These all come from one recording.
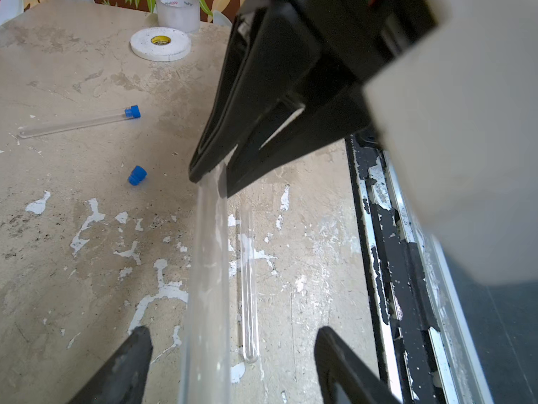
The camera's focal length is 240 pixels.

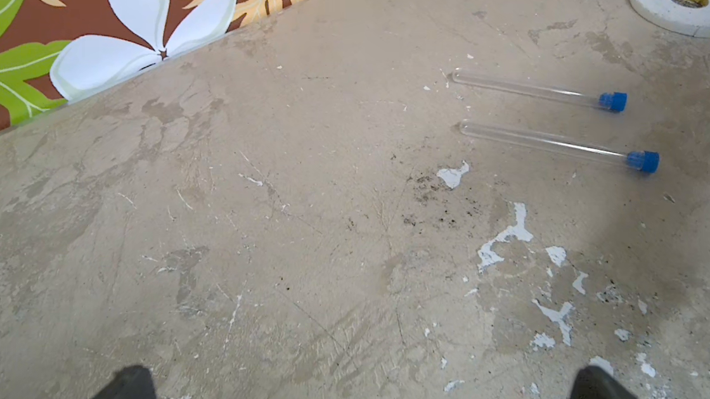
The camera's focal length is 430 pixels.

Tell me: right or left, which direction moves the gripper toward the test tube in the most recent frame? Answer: right
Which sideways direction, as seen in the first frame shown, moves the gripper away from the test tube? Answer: right
